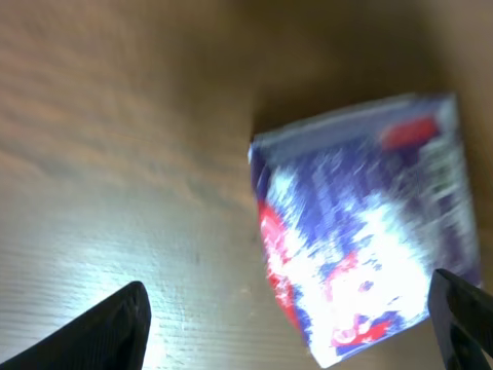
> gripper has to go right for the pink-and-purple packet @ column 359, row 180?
Yes.
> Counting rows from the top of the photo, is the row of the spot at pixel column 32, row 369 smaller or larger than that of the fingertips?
Larger.
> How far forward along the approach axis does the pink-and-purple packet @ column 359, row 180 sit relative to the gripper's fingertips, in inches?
3.6
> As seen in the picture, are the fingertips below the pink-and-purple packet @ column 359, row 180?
Yes.
